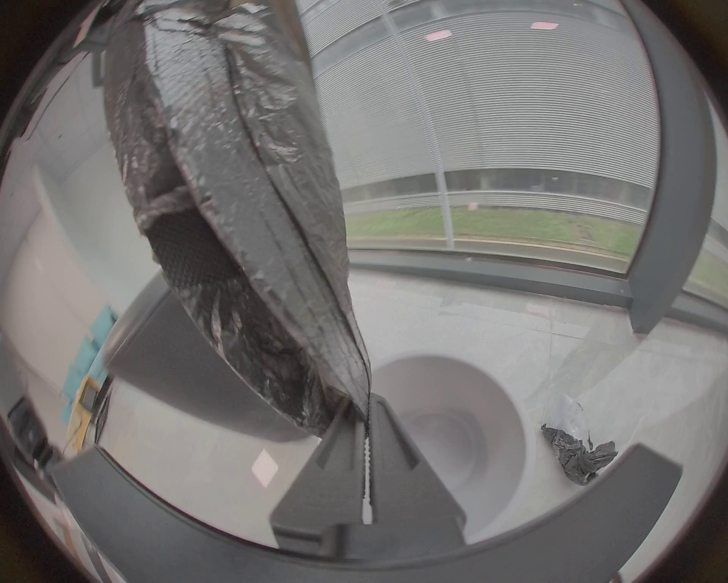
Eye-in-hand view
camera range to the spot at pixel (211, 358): 20 centimeters.
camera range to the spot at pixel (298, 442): 41 centimeters.
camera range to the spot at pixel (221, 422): 26 centimeters.
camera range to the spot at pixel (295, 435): 38 centimeters.
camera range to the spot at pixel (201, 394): 21 centimeters.
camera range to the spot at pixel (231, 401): 25 centimeters.
